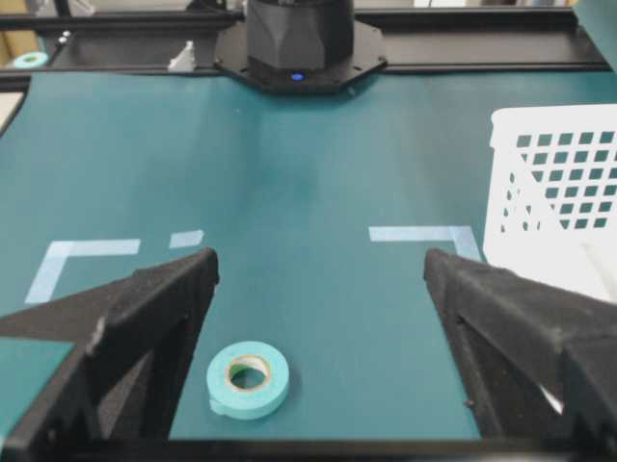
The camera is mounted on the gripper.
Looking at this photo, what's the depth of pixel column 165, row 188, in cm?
57.8 cm
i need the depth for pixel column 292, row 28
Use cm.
68.3 cm
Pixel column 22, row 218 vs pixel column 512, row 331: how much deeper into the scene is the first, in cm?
44.3 cm
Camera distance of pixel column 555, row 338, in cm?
9.0 cm
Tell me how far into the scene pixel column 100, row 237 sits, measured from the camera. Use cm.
52.6 cm
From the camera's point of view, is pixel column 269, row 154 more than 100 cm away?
No
